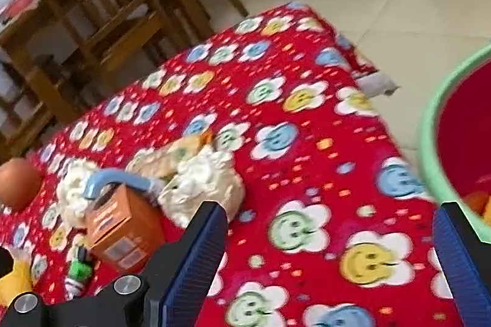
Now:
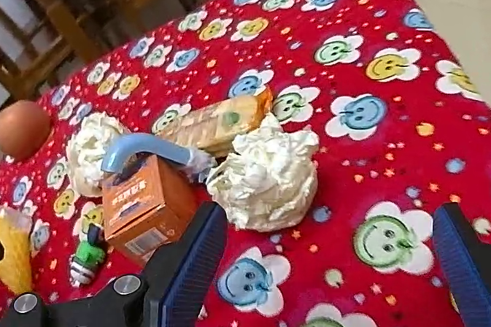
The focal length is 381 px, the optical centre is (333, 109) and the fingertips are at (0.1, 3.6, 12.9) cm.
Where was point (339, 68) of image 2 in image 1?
[265, 105]
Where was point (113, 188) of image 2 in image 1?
[94, 212]
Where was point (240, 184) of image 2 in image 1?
[177, 193]
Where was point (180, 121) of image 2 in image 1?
[144, 160]
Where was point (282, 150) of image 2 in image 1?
[207, 166]
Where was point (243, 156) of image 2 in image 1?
[183, 176]
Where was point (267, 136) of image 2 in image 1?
[202, 161]
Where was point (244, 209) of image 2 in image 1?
[185, 213]
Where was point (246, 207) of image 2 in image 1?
[186, 210]
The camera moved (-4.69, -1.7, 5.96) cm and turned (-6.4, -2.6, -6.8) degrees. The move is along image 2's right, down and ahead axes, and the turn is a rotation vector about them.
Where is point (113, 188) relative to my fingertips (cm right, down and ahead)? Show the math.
Match in image 1: (94, 212)
Lens distortion: too large to triangulate
Estimated depth ≈ 19.0 cm
Right of the camera ≈ -12.7 cm
Down from the camera ≈ 4.6 cm
From the fingertips = (right, down, depth) - fingertips = (-12.7, 4.6, 19.0) - (0.1, 3.6, 12.9) = (-12.8, 1.0, 6.1) cm
Between the fingers? no
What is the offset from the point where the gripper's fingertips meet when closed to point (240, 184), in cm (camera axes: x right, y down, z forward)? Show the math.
Match in image 1: (177, 193)
Lens distortion: too large to triangulate
Estimated depth ≈ 16.7 cm
Right of the camera ≈ -4.2 cm
Down from the camera ≈ 3.4 cm
From the fingertips = (right, down, depth) - fingertips = (-4.2, 3.4, 16.7) - (0.1, 3.6, 12.9) = (-4.3, -0.2, 3.8) cm
Between the fingers? no
